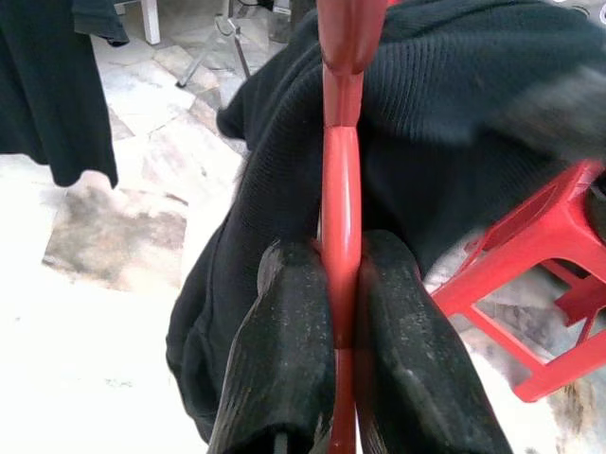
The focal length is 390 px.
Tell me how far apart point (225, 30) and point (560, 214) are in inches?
35.22

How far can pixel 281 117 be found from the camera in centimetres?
10.3

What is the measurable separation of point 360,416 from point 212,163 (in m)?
1.102

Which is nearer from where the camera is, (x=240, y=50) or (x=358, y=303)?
(x=358, y=303)

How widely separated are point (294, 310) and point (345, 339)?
0.022 m

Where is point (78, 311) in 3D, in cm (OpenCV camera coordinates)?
(-48.2, 18.3, 80.3)

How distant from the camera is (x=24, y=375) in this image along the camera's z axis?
2.360ft

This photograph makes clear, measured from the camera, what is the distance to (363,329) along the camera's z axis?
6.9cm

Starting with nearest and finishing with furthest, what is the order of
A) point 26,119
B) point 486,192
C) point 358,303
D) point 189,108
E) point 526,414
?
1. point 358,303
2. point 486,192
3. point 26,119
4. point 526,414
5. point 189,108

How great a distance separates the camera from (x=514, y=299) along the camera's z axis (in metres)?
1.092

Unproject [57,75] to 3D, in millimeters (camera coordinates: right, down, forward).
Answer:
(-415, -250, 634)

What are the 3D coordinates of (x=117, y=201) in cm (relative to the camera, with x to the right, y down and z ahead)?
(-48.0, -5.9, 97.0)

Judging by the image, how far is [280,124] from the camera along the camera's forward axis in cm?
10.3

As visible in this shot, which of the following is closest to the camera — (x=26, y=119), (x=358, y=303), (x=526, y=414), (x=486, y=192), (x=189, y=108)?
(x=358, y=303)

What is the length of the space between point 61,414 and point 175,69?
3.559 feet

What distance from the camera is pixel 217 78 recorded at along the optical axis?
52.79 inches

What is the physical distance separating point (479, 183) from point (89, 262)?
0.938m

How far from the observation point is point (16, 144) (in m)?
0.790

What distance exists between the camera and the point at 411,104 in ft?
0.316

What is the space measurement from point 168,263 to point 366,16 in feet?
3.005

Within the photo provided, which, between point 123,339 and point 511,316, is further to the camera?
point 511,316

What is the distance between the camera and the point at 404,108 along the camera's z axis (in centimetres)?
9.7
